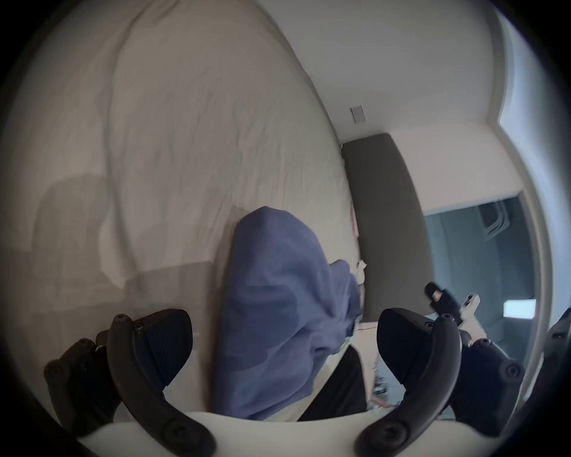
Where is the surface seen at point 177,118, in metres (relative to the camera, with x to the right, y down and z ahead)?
(-0.080, -0.082, 0.090)

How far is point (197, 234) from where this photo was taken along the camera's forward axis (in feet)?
0.334

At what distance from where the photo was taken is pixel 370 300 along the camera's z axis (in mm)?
917

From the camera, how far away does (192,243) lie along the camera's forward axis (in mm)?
97

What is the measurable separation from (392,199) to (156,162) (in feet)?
4.235

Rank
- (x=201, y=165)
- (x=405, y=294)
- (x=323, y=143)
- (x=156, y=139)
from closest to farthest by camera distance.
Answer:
(x=156, y=139) → (x=201, y=165) → (x=323, y=143) → (x=405, y=294)

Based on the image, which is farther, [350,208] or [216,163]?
[350,208]

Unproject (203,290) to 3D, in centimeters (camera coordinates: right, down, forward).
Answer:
(-5.4, 4.0, 9.7)

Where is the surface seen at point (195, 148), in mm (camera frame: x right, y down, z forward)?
(-68, -61, 106)

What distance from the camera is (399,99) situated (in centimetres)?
90.1

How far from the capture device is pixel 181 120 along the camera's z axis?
0.094 meters

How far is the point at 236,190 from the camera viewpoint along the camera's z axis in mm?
141

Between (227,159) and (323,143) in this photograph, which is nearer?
(227,159)

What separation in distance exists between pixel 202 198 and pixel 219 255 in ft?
0.139

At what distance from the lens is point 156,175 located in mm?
78

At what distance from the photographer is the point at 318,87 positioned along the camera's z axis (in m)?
0.950

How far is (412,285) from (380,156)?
3.358 ft

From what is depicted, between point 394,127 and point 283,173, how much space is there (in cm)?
163.0

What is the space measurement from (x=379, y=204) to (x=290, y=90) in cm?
99.7

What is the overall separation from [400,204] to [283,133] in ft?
3.599

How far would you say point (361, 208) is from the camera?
115.1 centimetres

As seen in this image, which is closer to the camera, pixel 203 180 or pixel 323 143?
pixel 203 180

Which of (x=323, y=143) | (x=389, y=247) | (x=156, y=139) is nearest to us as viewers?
(x=156, y=139)
